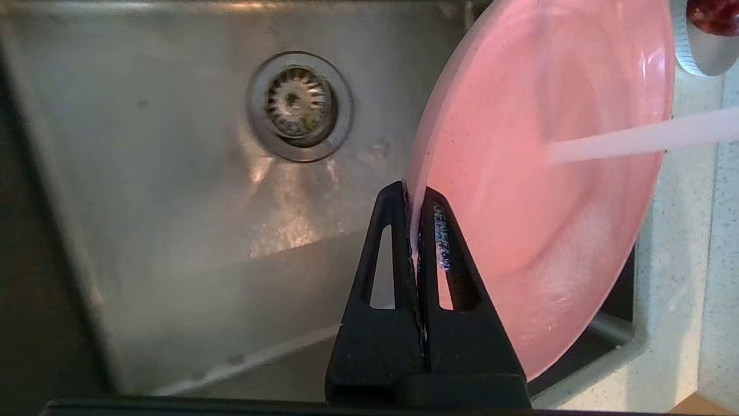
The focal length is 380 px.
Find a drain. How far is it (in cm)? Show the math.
Position in the image: (298, 104)
Edges: (300, 52), (300, 161)
Span in pixels = 161 - 52 = 109 px
Physical span ~ 11.9 cm
Distance from the camera = focal length * physical span / span in pixels = 380 * 11.9 / 109 = 41.5 cm
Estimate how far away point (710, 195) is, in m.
0.386
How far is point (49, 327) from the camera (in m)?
0.275
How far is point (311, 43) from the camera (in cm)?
41.3
